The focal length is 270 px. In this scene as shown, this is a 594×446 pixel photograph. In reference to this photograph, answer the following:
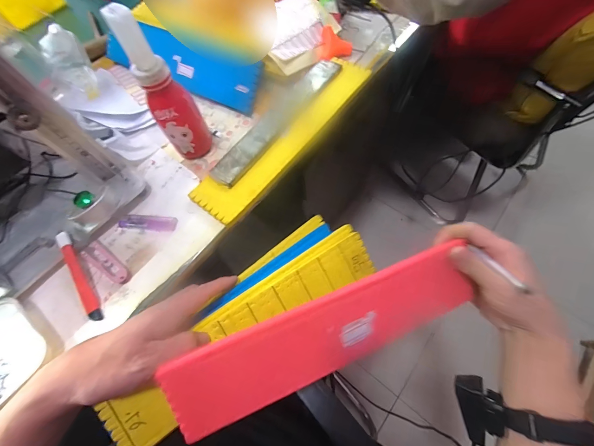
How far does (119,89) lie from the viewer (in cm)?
52.7

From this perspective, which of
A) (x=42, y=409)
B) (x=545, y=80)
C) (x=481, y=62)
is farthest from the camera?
(x=481, y=62)

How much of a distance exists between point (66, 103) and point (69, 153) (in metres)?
0.275

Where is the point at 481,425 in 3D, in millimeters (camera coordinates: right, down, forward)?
(214, 234, 311)

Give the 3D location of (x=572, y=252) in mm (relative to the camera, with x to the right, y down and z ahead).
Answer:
(954, 100, 929)

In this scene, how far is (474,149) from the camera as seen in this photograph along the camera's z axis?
0.698m

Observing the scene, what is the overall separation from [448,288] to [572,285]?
1001mm

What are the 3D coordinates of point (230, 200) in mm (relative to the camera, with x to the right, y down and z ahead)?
(-88, -30, 354)

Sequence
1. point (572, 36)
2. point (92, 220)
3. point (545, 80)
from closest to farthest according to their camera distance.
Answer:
1. point (92, 220)
2. point (572, 36)
3. point (545, 80)

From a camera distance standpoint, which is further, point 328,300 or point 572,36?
point 572,36

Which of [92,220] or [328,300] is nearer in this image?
[328,300]

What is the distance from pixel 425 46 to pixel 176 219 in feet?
2.471

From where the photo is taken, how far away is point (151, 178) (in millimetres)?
403

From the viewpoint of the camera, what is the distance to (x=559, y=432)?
264 mm

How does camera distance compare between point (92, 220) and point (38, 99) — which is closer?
point (38, 99)

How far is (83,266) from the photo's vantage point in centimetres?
34.2

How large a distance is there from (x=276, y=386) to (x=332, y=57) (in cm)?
49.1

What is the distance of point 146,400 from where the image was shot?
26.5 centimetres

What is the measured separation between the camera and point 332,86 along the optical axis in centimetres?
42.1

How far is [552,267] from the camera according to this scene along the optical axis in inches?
37.93

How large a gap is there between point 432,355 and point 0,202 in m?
1.043

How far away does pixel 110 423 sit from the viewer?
0.828 feet

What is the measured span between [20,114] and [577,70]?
0.800 metres
